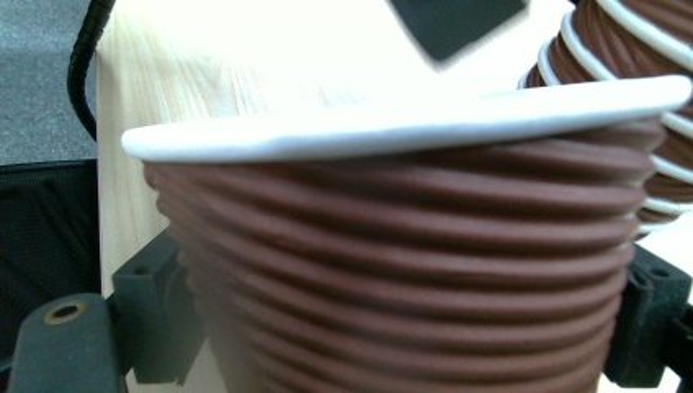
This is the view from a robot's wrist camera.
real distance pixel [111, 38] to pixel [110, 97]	6 centimeters
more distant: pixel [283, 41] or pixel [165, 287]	pixel [283, 41]
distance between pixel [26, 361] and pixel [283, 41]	29 centimeters
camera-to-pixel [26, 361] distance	5 centimeters
